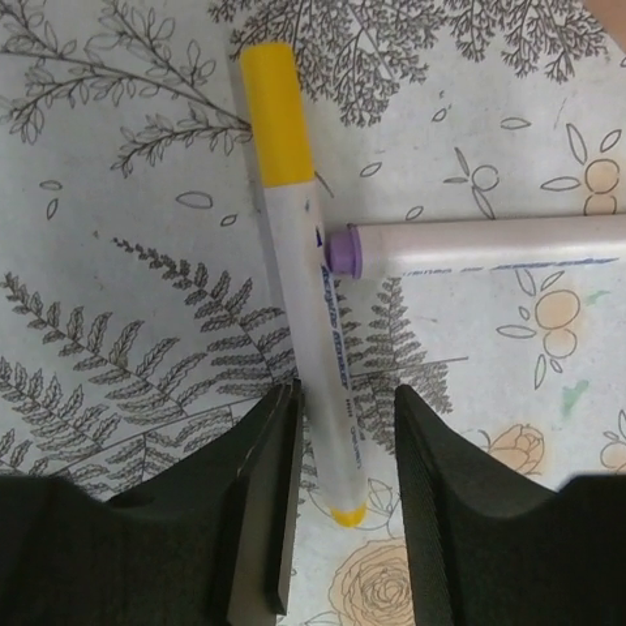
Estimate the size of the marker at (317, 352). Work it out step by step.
True span ≈ 12.5 cm
Endpoints: (265, 45), (347, 526)
Apparent span = sqrt((347 - 265)^2 + (526 - 45)^2) = 488 px
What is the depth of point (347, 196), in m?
0.14
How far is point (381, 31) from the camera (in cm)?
13.1
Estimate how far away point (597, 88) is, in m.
0.14
